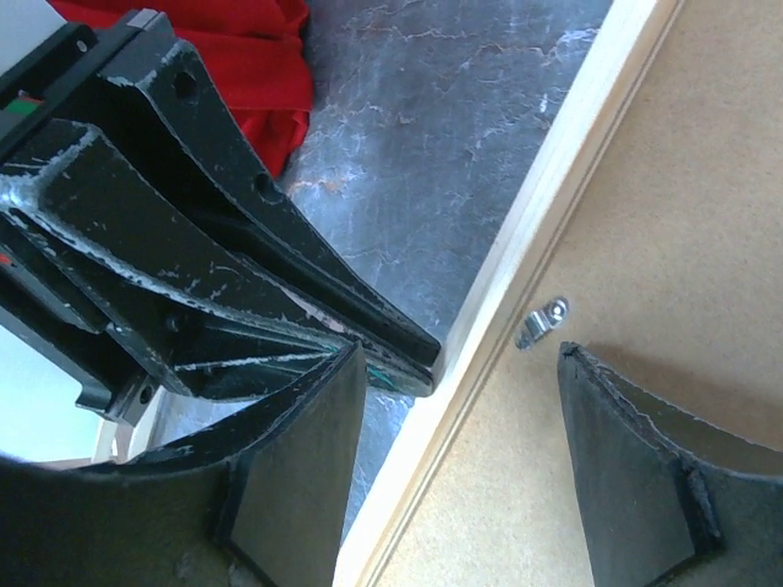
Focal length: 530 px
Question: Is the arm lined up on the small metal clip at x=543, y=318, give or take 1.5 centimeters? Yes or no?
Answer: no

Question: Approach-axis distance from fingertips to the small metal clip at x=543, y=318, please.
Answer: 17 millimeters

